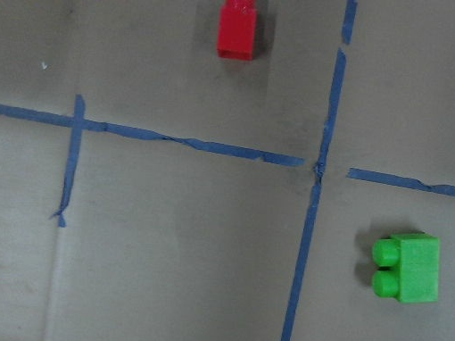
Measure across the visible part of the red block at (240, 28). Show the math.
True span ≈ 3.0 cm
Endpoints: (220, 27), (254, 30)
Span in the image = sqrt((254 - 220)^2 + (30 - 27)^2) = 34 px
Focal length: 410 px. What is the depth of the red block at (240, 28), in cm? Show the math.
Depth = focal length * true span / span in the image = 410 * 3.0 / 34 = 36.2 cm
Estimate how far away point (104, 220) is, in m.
0.409
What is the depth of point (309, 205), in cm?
41.6
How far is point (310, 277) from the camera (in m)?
0.426
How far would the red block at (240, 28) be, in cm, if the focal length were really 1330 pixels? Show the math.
Depth = focal length * true span / span in the image = 1330 * 3.0 / 34 = 117.4 cm
